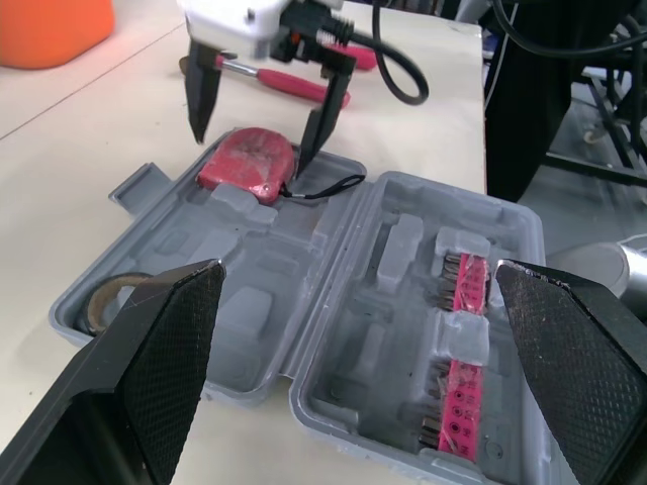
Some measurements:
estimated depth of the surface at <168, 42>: 47.0cm
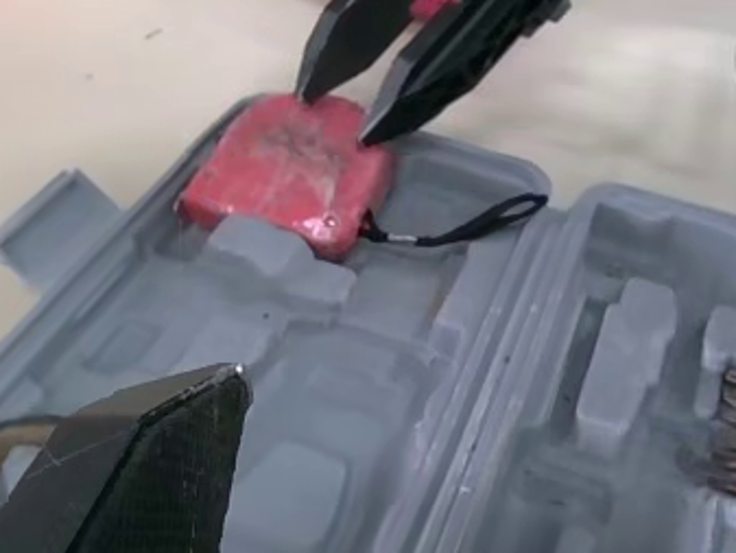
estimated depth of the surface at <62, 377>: 24.1cm
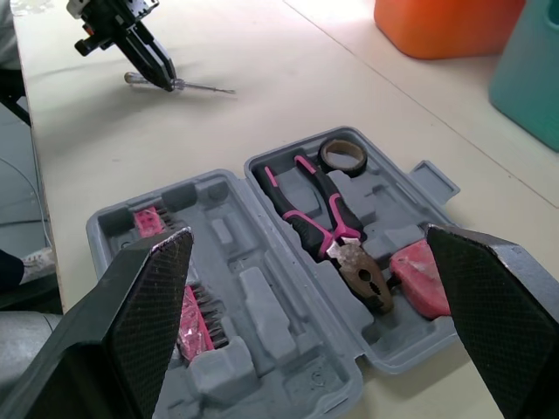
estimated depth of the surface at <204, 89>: 38.9cm
